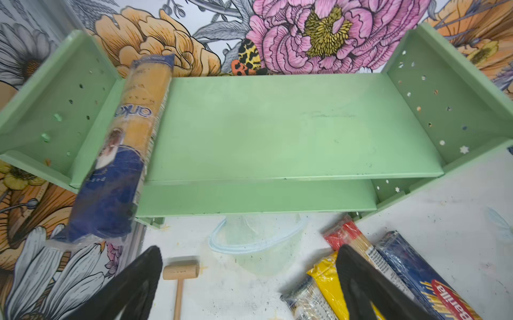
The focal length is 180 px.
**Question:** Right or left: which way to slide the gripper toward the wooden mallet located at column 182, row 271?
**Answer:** Left.

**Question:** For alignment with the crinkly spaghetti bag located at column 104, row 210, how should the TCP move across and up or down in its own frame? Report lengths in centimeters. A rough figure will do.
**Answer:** 14 cm to the left, then 3 cm down.

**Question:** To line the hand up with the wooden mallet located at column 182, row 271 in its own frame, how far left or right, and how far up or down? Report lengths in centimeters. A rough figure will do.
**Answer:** 14 cm to the left, then 30 cm down.

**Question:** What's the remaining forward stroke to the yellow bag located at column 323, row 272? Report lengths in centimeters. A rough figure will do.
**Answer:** Around 18 cm.

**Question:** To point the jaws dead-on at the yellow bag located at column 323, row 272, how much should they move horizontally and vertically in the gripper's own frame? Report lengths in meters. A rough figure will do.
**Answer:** 0.16 m to the right, then 0.30 m down.

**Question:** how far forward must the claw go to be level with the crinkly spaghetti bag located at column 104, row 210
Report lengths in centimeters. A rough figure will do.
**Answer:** Around 7 cm.

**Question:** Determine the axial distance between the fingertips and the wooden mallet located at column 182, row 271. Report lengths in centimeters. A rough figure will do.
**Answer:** Around 18 cm.

